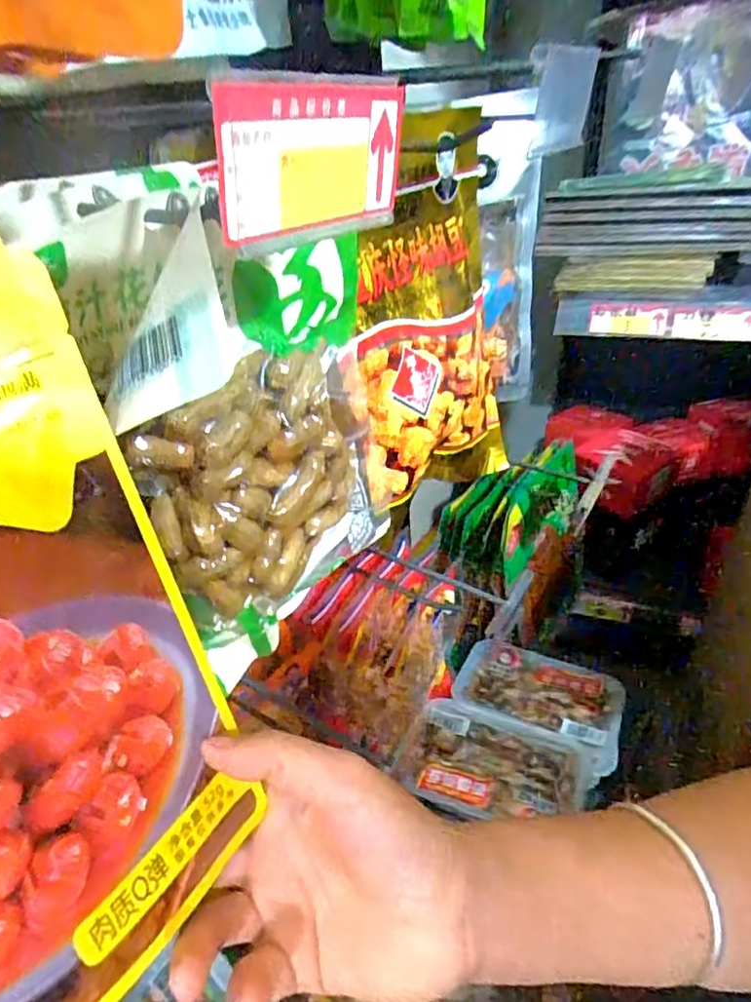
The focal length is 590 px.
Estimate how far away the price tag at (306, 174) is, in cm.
18.5
